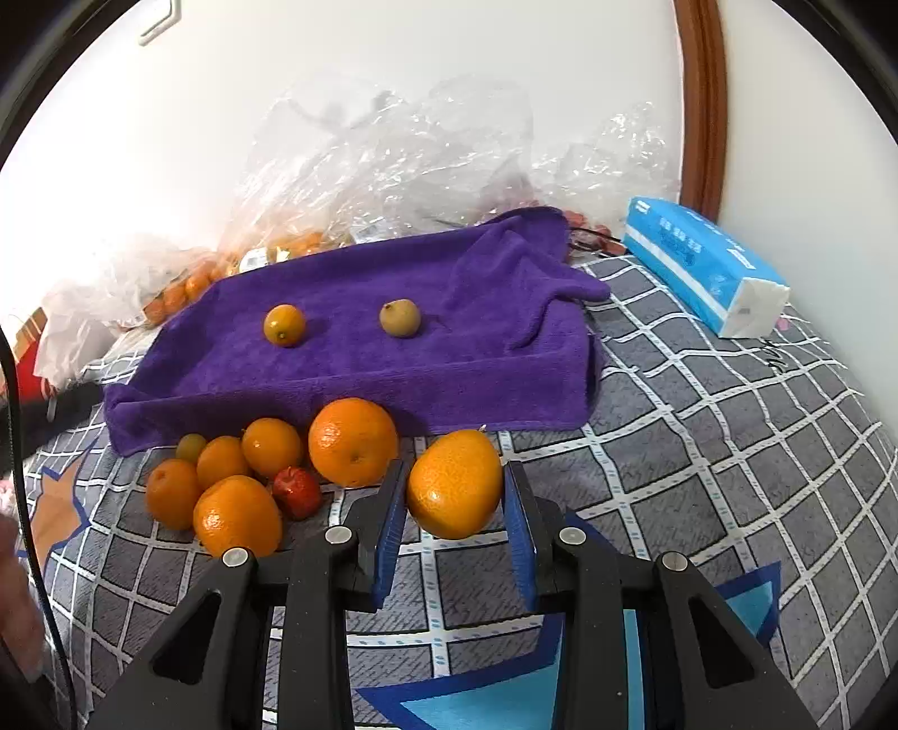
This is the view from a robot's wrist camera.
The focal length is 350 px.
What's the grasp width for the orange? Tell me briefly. Best guess: 3.0 cm.
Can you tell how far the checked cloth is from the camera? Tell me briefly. About 13.9 cm from the camera.
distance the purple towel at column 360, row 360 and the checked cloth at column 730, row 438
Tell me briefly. Somewhere around 22.9 cm.
